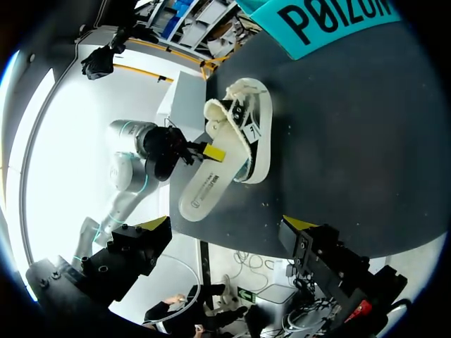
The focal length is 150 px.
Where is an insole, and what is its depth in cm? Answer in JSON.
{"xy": [206, 188], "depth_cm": 26.3}
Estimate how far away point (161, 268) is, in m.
1.313
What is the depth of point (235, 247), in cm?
32.9
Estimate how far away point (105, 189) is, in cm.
113.4
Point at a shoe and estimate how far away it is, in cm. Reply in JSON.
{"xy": [246, 105], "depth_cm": 27.9}
